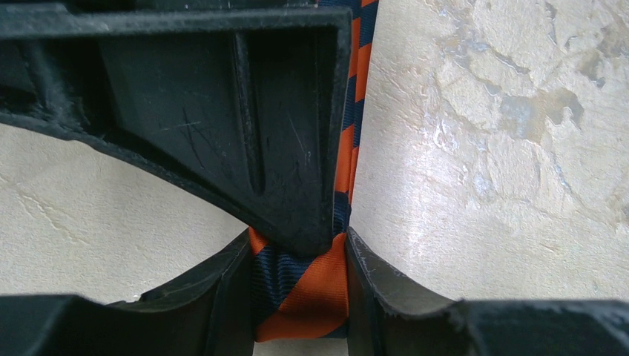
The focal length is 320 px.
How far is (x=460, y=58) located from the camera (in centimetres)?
17.5

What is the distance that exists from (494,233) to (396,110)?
7.9 centimetres

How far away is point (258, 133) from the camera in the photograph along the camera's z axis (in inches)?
3.35

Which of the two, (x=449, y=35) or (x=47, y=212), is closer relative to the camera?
(x=47, y=212)

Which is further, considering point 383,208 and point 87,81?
point 383,208

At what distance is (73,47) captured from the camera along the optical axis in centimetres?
6.5

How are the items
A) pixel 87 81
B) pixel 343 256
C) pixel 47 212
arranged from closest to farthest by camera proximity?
pixel 87 81, pixel 343 256, pixel 47 212

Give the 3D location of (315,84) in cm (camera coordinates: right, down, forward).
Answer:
(-0.1, -2.4, 8.0)

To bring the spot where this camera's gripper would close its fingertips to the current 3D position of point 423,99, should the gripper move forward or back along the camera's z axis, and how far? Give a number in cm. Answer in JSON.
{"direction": "forward", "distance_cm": 2.1}

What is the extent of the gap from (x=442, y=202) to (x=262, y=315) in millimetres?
102

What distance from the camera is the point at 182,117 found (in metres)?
0.08

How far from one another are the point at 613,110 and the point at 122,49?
230 millimetres

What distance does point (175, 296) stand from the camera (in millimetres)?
71

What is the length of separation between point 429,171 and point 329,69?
10.6 cm

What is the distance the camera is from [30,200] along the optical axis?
0.15 metres

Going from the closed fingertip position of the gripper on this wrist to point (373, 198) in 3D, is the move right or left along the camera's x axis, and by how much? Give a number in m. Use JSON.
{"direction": "right", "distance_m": 0.035}

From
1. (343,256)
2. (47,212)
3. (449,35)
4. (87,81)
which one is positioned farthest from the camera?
(449,35)

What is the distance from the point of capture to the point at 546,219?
0.532 feet

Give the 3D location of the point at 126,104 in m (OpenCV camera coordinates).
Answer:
(-0.045, -0.018, 0.075)

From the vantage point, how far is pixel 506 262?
0.16m

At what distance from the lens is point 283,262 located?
11.2 centimetres

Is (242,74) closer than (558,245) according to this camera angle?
Yes

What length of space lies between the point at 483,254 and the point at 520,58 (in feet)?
0.36

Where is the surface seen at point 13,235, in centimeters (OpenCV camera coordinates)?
(-14.2, 2.6, 14.8)

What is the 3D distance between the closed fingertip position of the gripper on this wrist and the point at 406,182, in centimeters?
5.8

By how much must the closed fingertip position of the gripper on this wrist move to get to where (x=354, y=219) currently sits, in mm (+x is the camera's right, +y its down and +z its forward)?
(25, -4, 9)

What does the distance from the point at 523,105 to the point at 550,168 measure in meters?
0.04
